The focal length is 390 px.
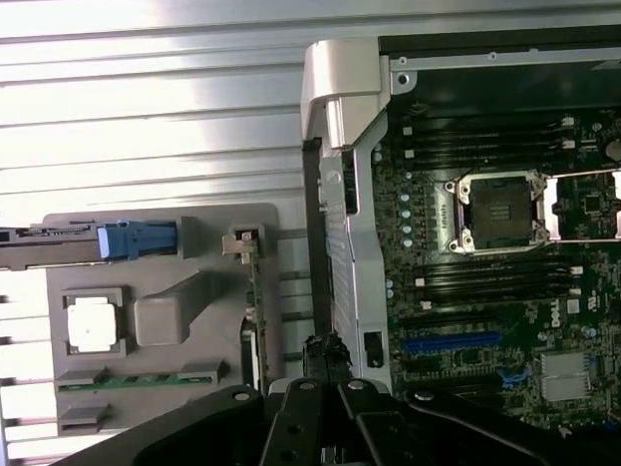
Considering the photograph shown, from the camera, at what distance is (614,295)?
1.235 ft

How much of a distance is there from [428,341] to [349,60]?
26.5 cm

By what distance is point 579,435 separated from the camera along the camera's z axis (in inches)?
14.66

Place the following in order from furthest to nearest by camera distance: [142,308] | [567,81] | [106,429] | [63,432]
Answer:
1. [106,429]
2. [63,432]
3. [567,81]
4. [142,308]

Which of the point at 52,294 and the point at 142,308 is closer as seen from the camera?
the point at 142,308

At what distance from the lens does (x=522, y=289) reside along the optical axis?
36.7cm

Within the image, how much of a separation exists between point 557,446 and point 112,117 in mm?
406

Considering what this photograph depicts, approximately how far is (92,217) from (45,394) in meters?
0.179

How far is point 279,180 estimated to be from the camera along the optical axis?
0.376 meters

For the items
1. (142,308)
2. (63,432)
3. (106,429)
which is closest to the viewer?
(142,308)

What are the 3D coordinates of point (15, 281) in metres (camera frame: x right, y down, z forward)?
(-0.283, 0.047, 0.368)

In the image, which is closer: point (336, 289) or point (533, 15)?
point (336, 289)

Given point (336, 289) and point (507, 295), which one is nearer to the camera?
point (336, 289)

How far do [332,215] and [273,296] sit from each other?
117 millimetres

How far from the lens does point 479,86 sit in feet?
0.864

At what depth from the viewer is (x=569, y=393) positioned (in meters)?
0.371

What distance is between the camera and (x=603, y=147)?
370 mm

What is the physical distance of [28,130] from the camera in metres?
0.367

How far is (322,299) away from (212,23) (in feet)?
0.920

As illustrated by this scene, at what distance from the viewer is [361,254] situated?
21.4 centimetres

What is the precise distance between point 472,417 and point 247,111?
338 mm

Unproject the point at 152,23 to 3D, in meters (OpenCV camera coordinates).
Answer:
(-0.150, -0.198, 0.368)

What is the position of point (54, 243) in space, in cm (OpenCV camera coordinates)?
(-14.4, 0.6, 21.7)
